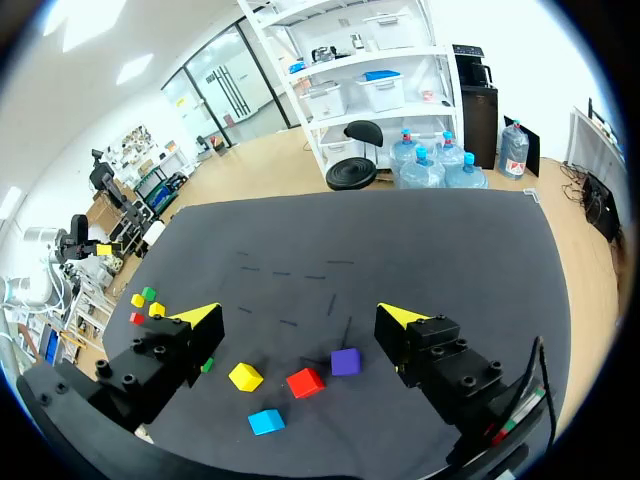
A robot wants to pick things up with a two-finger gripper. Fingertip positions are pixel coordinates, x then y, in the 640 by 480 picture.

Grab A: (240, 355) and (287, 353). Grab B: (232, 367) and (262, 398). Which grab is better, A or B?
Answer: B

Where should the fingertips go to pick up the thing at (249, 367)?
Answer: [[229, 372], [274, 378]]

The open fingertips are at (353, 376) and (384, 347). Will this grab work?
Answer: No

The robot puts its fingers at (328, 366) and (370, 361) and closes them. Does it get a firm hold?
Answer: Yes

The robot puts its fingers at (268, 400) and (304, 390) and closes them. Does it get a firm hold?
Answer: No

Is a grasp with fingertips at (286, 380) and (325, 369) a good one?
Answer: Yes

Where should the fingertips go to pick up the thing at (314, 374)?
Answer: [[291, 392], [327, 374]]

